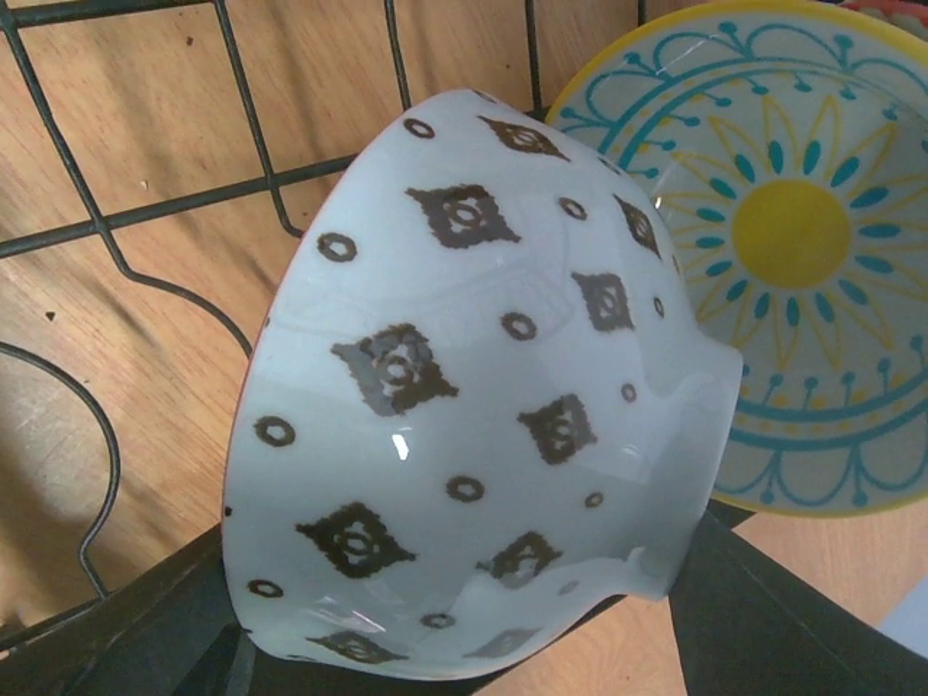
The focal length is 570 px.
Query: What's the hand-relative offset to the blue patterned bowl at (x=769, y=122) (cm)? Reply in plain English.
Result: 7.8cm right, 6.0cm up and 8.5cm forward to get there.
